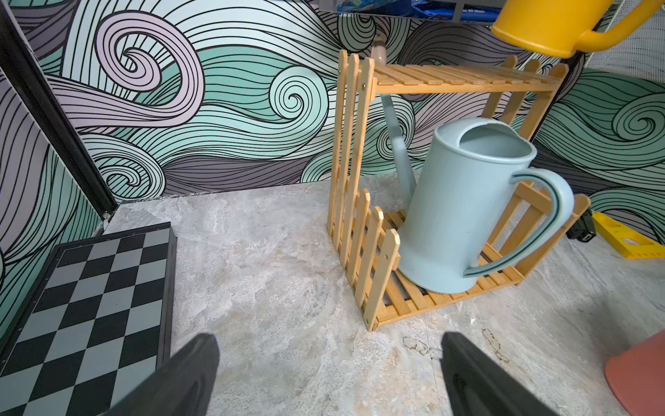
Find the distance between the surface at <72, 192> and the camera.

17.9 inches.

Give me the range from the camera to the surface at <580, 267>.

17.6 inches.

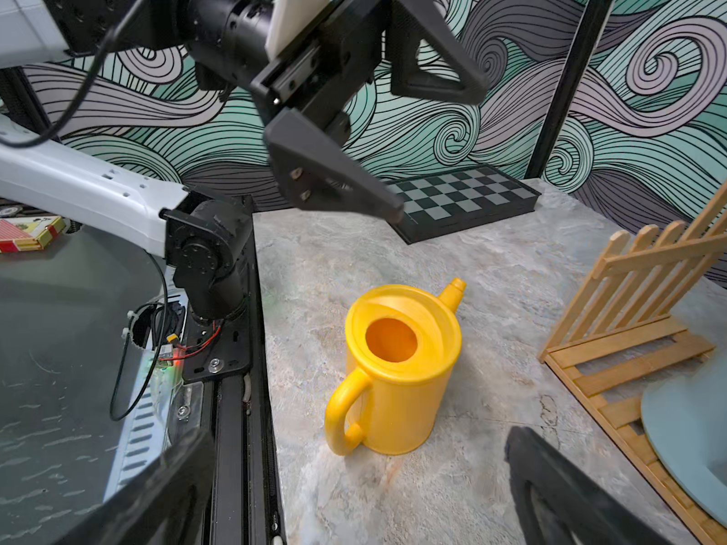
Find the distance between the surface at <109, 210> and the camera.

10.8 inches.

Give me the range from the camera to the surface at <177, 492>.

3.2 inches.

